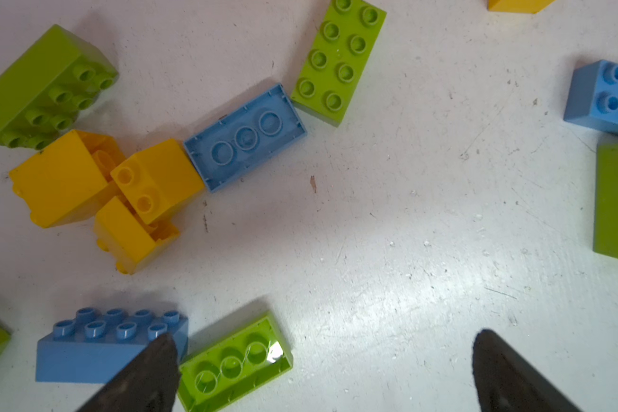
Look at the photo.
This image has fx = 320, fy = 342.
- From the camera's view, can you rule out the green brick near (351,27) being to the right of the green lego near (29,105)?
- no
- If someone viewed this photo upside down, would the green brick near (351,27) look lower than the light blue plastic brick near (263,127) to them?
- yes
- If the light blue plastic brick near (263,127) were shoved straight toward the green lego near (29,105), which way would it slide in the camera's view, left or right?
- left
- If a loop walks image rows from top to bottom, which of the green lego near (29,105) or the green brick near (351,27) does it hit first?
- the green brick
